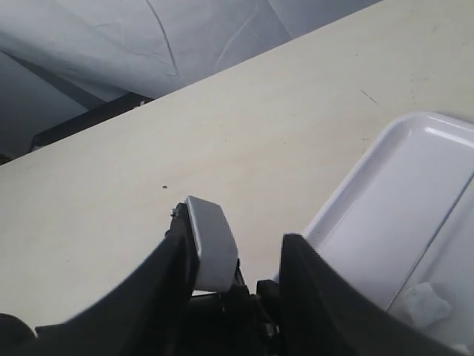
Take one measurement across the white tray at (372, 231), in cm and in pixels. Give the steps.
Physical size ≈ 15.5 cm
Edge pixels: (389, 126), (389, 305)
Apparent size = 305 - 126 = 179 px
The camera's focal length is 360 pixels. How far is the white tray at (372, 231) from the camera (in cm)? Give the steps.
Depth = focal length * physical size / apparent size = 360 * 15.5 / 179 = 31.2 cm
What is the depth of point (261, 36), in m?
0.66
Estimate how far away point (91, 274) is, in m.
0.48
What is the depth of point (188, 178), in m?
0.47
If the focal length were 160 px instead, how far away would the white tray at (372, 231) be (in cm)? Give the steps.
Depth = focal length * physical size / apparent size = 160 * 15.5 / 179 = 13.9 cm
